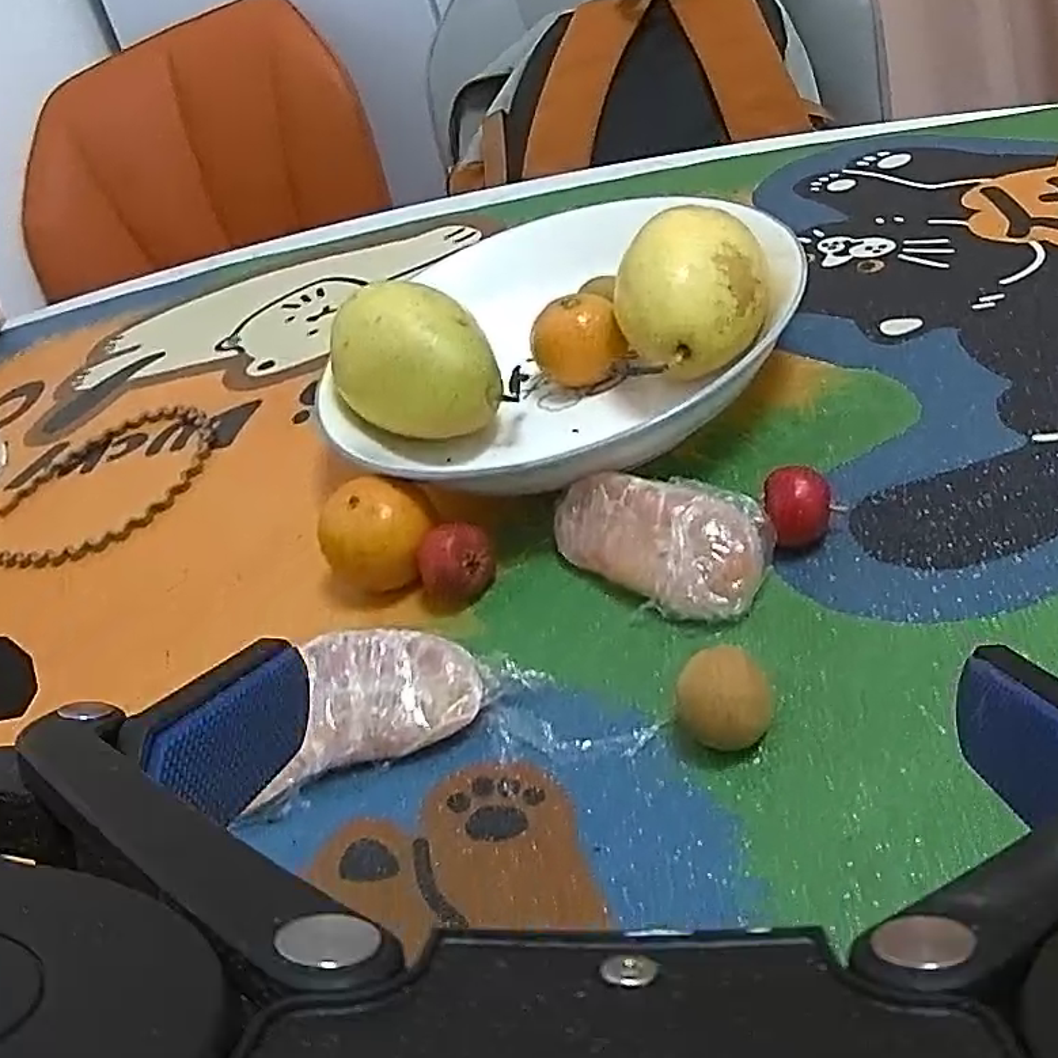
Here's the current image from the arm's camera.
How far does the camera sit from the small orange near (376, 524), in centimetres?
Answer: approximately 33.8 centimetres
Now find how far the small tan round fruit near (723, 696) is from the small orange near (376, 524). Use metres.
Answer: approximately 0.142 metres
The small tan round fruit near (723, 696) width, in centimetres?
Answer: approximately 2.6 centimetres
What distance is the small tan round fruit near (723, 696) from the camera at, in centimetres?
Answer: approximately 25.6 centimetres
